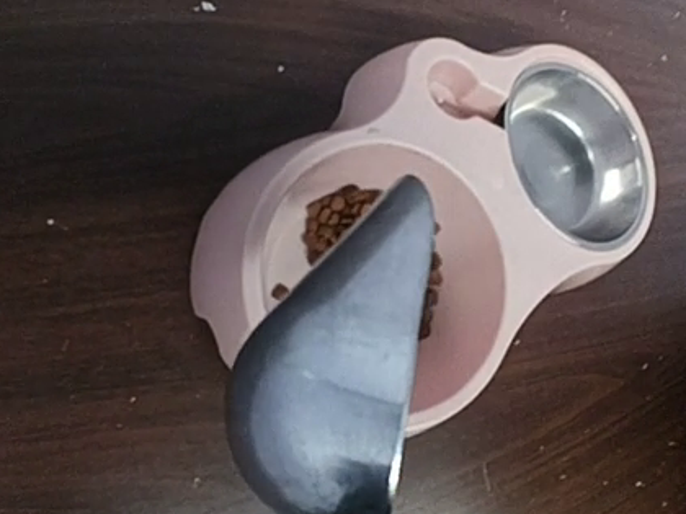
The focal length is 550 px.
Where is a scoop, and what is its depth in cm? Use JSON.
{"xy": [319, 390], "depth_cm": 9.3}
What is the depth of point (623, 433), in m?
0.360
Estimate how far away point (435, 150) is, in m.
0.258
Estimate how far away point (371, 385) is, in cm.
9.2
